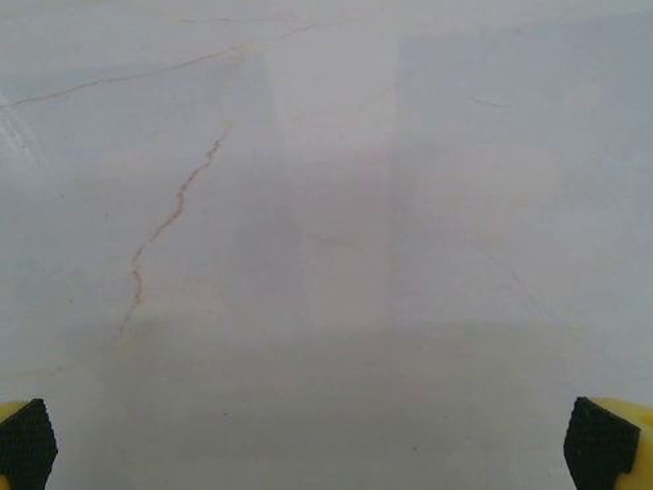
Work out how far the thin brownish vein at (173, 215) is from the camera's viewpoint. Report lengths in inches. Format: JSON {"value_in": 7.8}
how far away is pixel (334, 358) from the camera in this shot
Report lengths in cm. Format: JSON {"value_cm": 16.1}
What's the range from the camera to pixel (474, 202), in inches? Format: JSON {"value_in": 7.6}
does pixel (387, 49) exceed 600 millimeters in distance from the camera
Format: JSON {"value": false}
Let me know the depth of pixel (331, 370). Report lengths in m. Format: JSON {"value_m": 0.159}
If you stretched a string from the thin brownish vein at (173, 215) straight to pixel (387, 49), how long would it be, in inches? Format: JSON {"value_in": 5.3}
